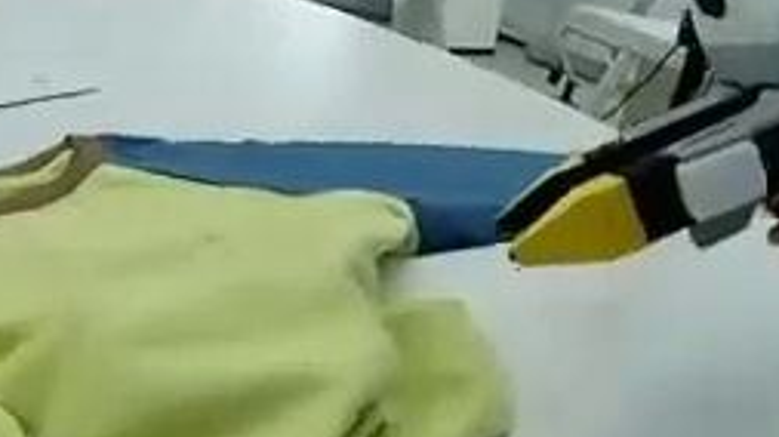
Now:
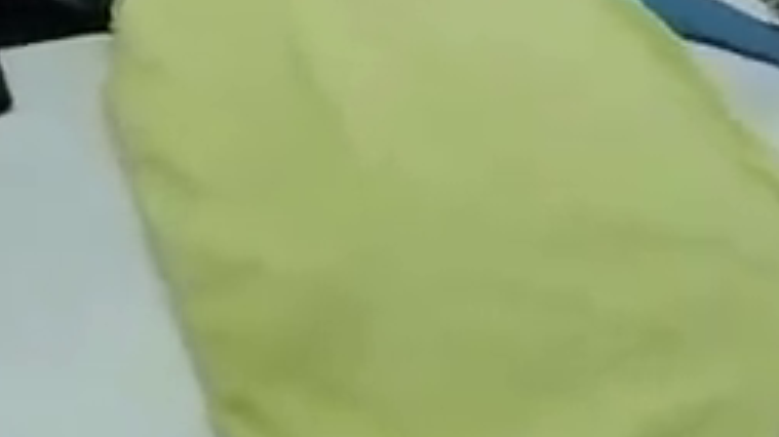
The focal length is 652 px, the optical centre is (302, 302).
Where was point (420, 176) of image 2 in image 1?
out of view
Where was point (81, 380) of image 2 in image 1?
out of view
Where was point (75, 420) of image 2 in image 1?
out of view
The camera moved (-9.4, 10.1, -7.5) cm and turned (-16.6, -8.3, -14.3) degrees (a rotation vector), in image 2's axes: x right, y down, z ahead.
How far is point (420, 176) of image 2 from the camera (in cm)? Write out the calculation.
Same point in image 1: out of view, so can't triangulate
Depth ≈ 21.2 cm
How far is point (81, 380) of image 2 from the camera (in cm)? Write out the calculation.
Same point in image 1: out of view, so can't triangulate
Depth ≈ 15.1 cm
